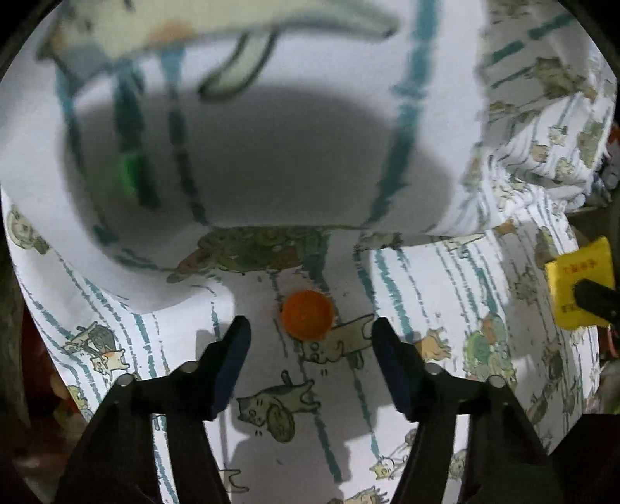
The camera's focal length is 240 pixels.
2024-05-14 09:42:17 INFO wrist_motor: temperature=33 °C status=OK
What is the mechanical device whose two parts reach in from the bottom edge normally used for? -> Grasping and holding objects
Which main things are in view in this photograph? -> Cat-patterned fabric, orange disc, yellow item, black gripper fingers
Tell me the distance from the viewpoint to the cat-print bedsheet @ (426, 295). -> Its depth is about 15.4 cm.
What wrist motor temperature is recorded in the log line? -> The recorded wrist motor temperature is 33 °C.
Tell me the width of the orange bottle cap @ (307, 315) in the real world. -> About 3.2 cm across.
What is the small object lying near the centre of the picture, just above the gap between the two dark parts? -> It is a round, flat orange object resembling a bottle cap.
